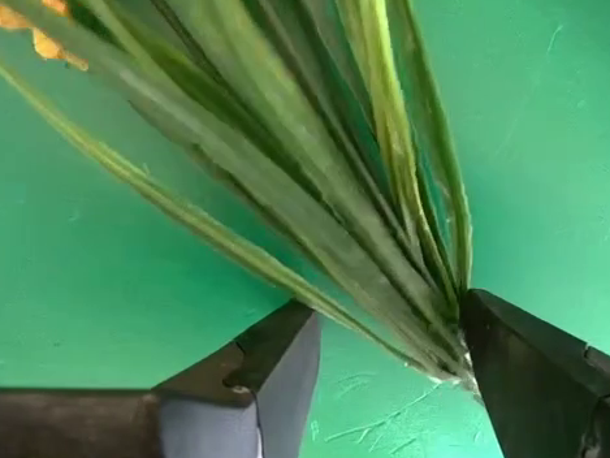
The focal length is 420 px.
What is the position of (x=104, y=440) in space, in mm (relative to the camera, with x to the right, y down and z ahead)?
(-17, 18, 37)

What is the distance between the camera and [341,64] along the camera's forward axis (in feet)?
0.303

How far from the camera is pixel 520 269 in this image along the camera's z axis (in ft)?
0.338

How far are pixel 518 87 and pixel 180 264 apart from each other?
0.294 feet

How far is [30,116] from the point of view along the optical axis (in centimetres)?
9.6

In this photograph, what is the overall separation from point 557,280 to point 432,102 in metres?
0.057

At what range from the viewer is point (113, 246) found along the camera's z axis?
0.102m

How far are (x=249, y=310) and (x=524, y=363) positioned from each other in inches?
2.48

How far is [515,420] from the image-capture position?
7.5cm

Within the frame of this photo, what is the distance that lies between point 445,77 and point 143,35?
6.6 cm

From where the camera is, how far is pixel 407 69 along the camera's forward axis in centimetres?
9.4

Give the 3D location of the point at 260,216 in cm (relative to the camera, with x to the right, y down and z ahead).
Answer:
(-1.0, -0.3, 9.9)

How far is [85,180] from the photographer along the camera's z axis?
0.099 meters

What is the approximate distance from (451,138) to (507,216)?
2.4cm

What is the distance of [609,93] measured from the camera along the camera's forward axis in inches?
3.71

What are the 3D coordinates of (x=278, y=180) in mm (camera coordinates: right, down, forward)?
(-6, -11, 96)

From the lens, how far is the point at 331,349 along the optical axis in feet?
0.352
